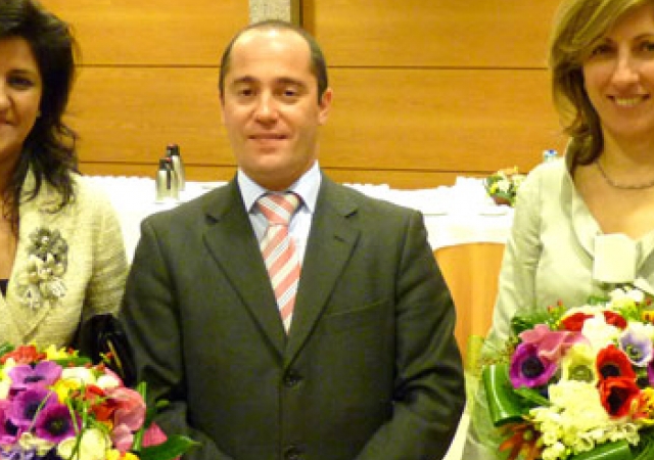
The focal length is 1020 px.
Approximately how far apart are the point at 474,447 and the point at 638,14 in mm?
832

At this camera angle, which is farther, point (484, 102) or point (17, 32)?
point (484, 102)

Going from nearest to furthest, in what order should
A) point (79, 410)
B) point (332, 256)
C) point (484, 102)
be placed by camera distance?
point (79, 410) → point (332, 256) → point (484, 102)

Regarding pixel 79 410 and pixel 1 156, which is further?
pixel 1 156

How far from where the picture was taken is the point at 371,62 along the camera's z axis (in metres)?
8.03

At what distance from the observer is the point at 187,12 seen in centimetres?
843

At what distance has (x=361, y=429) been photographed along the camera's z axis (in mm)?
1873

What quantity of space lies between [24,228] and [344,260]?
0.60 m

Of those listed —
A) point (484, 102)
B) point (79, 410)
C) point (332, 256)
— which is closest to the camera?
point (79, 410)

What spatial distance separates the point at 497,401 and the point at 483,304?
3.60m

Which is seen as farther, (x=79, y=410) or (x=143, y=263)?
(x=143, y=263)

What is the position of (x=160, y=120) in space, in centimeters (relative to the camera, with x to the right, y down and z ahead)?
(-135, -90, 862)

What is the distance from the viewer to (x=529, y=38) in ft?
24.9

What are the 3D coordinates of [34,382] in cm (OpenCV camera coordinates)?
(-44, 23, 162)

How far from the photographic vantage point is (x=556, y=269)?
1760 millimetres

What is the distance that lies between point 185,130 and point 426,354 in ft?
22.5

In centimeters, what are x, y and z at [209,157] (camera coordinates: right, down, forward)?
(-94, -59, 845)

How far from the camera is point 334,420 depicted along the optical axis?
6.08ft

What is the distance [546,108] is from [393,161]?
4.19ft

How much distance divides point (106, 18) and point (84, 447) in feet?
24.8

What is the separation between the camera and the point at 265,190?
1.96 metres

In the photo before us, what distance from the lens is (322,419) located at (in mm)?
1850

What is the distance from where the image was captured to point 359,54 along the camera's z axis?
8.06 m
